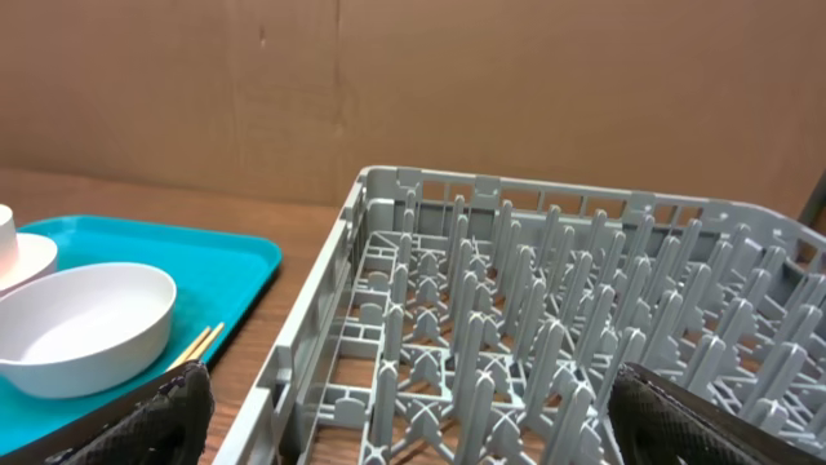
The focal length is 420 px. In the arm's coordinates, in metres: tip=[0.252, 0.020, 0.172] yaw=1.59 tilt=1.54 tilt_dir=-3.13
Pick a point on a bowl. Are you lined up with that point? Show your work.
Bowl: at (87, 317)
Going straight down, the gripper lands: below the image
Offset right in the image ≈ -0.257 m
Offset up in the image ≈ 0.209 m
Image right, in the arm's axes = (cos(yaw), sin(yaw)) = (cos(1.59), sin(1.59)) = (-0.019, 1.000)
Image up, in the arm's axes = (-sin(yaw), cos(yaw)) = (-1.000, -0.019)
Move = offset right * image right + offset up * image up = -0.257 * (-0.019, 1.000) + 0.209 * (-1.000, -0.019) = (-0.204, -0.261) m
Target = tip + move = (0.252, 0.020) + (-0.204, -0.261) = (0.048, -0.241) m
Length of the move = sqrt((-0.204)^2 + (-0.261)^2) = 0.331 m
Lined up (within 0.02 m)? 0.331 >= 0.02, so no
